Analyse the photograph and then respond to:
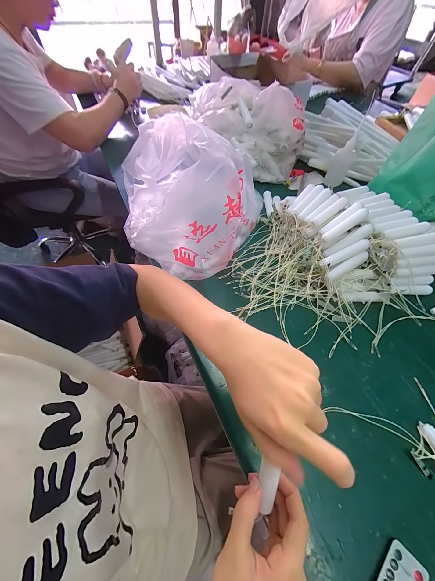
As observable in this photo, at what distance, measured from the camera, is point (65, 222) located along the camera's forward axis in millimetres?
1041

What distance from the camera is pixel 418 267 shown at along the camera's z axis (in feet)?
1.384

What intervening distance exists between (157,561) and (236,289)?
1.563ft

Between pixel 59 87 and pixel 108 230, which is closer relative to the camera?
pixel 59 87

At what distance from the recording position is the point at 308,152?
0.705m

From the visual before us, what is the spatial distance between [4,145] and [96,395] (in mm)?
974

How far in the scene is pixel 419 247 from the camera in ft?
1.362

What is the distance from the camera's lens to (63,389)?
24.2cm

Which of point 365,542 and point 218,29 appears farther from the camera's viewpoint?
point 218,29

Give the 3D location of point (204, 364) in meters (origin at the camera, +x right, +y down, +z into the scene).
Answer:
(-0.020, 0.114, 0.356)

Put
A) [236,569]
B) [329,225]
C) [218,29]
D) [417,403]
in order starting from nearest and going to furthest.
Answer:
[236,569], [417,403], [329,225], [218,29]

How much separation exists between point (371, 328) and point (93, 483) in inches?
17.76

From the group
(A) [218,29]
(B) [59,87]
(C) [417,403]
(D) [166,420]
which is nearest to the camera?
(C) [417,403]

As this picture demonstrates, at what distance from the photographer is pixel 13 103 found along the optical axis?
2.127ft

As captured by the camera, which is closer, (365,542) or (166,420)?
(365,542)

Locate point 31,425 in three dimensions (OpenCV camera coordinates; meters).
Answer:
(-0.154, 0.112, 0.192)

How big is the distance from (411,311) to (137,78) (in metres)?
1.016

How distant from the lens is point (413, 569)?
0.240m

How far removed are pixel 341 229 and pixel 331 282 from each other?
0.321ft

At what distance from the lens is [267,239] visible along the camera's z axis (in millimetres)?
500

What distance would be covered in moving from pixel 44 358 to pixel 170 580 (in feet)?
1.469

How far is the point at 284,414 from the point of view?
166 mm

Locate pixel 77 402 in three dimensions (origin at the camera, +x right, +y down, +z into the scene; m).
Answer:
(-0.153, 0.123, 0.254)
